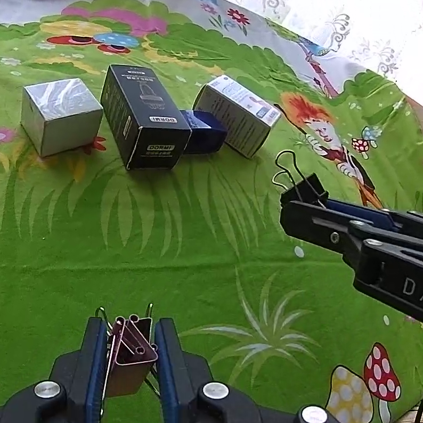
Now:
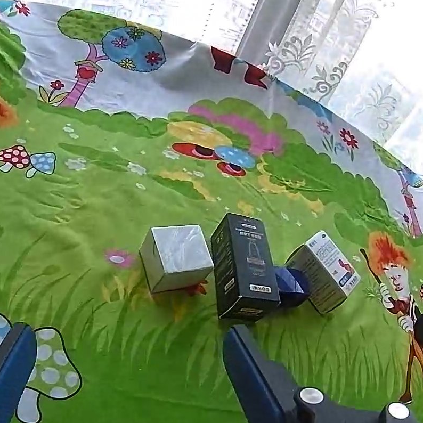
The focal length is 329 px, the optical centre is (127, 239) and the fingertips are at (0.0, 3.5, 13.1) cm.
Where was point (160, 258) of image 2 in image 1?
[38, 110]
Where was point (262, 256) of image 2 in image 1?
[158, 94]
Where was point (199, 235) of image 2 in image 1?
[80, 85]
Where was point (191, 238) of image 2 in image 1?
[71, 88]
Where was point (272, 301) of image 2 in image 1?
[181, 131]
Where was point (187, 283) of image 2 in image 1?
[80, 140]
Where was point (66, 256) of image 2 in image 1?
out of view
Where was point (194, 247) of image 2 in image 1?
[76, 95]
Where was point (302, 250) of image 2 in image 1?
[205, 92]
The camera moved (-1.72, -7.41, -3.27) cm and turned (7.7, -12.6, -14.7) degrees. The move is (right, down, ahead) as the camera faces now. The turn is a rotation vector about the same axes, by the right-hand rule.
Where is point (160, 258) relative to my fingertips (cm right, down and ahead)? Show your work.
Match in image 1: (38, 110)
Lens distortion: too large to triangulate
Depth by eye ≈ 23.6 cm
Right of the camera = (x - centre x) · depth / focal length = (160 - 127) · 23.6 / 329 = 2.4 cm
Down from the camera = (y - centre y) · depth / focal length = (258 - 239) · 23.6 / 329 = 1.4 cm
Offset = (right, down, depth) - fingertips = (2.4, 1.4, 23.6) - (0.0, 3.5, 13.1) = (2.4, -2.1, 10.5) cm
Between the fingers? no
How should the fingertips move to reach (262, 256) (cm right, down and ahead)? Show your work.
Match in image 1: (158, 94)
Lens distortion: too large to triangulate
Depth by eye ≈ 25.3 cm
Right of the camera ≈ 11.0 cm
Down from the camera ≈ 1.4 cm
Offset = (right, down, depth) - fingertips = (11.0, 1.4, 25.3) - (0.0, 3.5, 13.1) = (11.0, -2.1, 12.2) cm
Between the fingers? no
